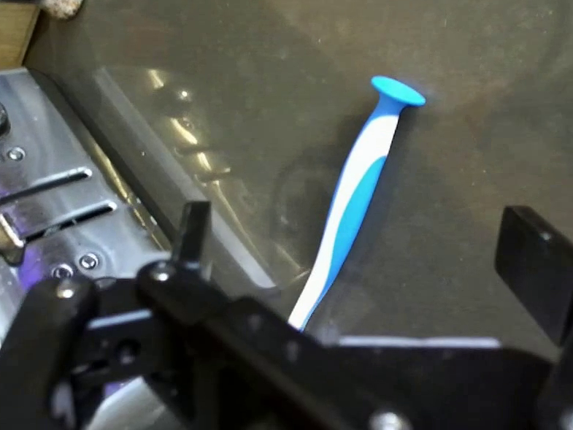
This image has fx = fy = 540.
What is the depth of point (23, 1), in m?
0.42
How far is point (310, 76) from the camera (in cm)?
33.1
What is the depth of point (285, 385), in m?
0.08
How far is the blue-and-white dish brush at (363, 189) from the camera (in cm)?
33.9
